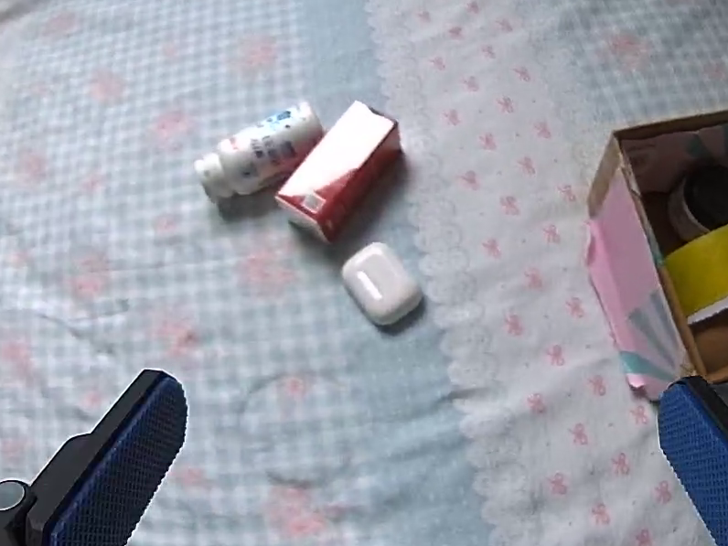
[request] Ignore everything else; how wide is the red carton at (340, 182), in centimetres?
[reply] Best guess: 5.4 cm.
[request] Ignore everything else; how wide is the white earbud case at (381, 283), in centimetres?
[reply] Best guess: 6.0 cm.
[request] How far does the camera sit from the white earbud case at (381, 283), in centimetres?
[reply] 40.6 cm or so.
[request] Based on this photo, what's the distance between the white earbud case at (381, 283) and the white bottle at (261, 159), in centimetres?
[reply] Roughly 13.6 cm.
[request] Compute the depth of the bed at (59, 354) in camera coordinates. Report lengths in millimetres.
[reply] The depth is 396 mm.
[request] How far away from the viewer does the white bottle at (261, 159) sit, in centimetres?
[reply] It's about 42.8 cm away.
